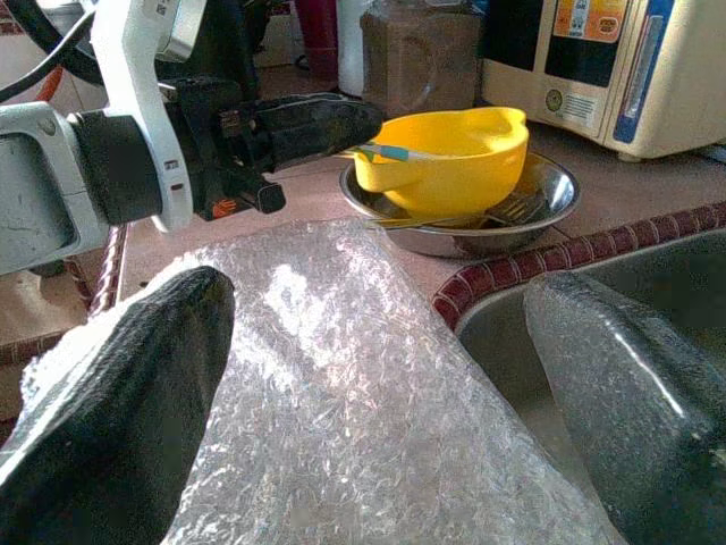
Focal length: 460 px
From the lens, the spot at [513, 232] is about 0.26 metres away.
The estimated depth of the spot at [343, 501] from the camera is 0.13 metres.
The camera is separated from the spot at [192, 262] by 0.21 metres.
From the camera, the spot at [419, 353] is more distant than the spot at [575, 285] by 0.08 metres.
